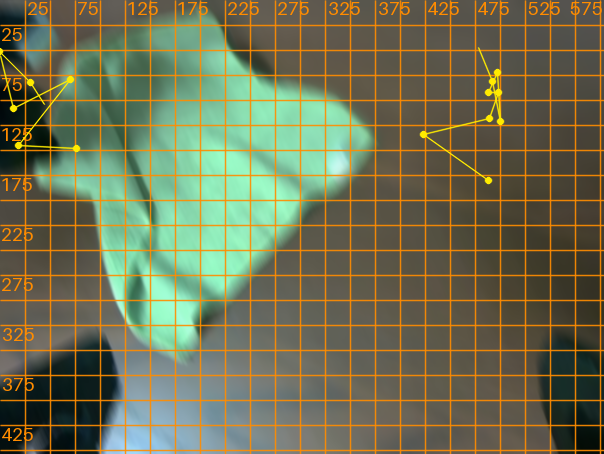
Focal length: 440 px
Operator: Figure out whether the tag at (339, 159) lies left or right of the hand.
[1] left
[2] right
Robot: 2
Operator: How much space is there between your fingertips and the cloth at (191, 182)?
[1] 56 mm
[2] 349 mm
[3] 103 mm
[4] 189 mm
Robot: 2
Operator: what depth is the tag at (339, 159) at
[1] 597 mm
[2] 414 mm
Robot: 2
